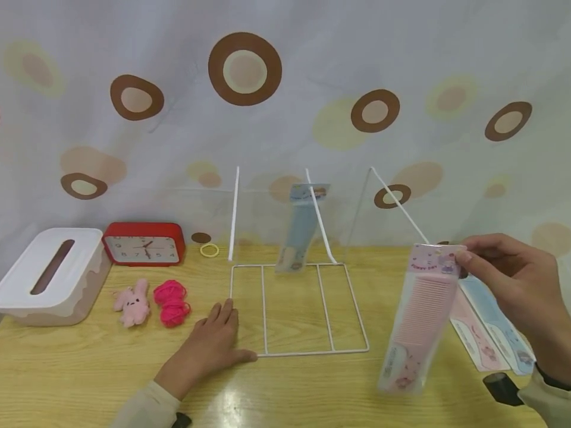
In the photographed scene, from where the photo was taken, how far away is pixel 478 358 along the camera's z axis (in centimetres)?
52.7

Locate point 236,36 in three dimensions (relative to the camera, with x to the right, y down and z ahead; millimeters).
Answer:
(-61, -246, 370)

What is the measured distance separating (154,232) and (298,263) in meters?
0.301

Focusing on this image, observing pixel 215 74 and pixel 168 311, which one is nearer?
pixel 215 74

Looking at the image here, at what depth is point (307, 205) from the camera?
1.529 feet

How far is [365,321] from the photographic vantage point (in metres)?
0.589

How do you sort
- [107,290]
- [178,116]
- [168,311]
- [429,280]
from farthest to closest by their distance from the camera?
[107,290], [168,311], [178,116], [429,280]

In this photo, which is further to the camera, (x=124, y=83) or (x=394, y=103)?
(x=394, y=103)

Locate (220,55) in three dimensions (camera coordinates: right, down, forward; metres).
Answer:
(-0.085, -0.231, 0.388)

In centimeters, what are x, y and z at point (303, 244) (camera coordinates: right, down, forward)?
(3.3, 6.2, 54.0)

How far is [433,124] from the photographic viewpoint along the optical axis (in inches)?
19.25

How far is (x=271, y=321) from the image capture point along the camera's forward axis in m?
0.560

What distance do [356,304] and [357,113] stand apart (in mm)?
399

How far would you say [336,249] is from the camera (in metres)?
0.670

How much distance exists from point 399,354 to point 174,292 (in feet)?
1.294

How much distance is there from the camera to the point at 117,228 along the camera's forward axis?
595 millimetres

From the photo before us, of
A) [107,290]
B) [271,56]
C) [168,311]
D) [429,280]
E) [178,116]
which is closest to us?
[429,280]

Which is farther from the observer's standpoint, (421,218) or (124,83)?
(421,218)

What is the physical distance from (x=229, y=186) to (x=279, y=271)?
0.215m

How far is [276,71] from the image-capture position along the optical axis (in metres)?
0.407

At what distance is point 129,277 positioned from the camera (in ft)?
2.000

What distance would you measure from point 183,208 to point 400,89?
1.490 feet

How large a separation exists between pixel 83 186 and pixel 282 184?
1.181ft
